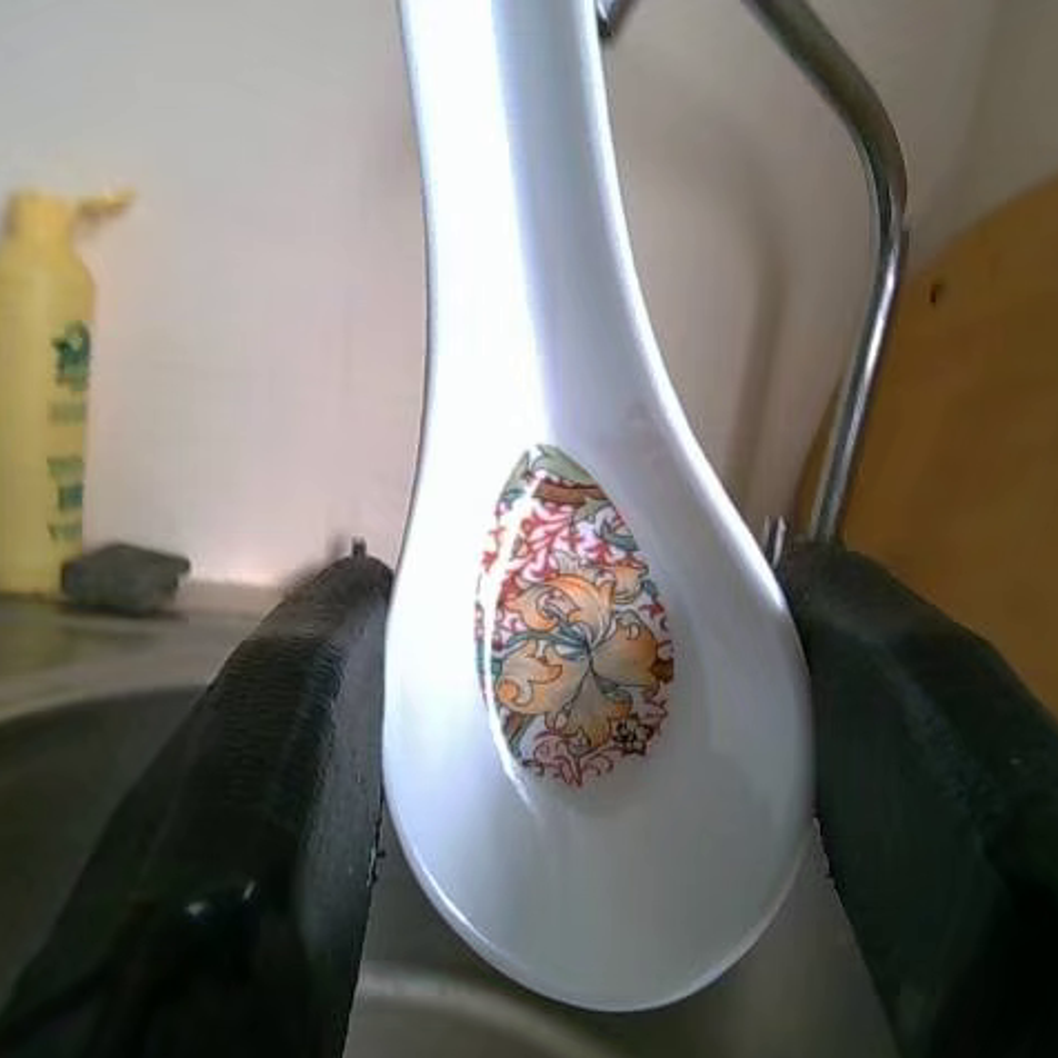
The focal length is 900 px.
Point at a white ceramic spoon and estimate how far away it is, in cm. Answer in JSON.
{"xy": [601, 761], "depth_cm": 10.5}
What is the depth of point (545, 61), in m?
0.093
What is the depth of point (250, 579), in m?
0.505
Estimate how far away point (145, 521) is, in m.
0.484
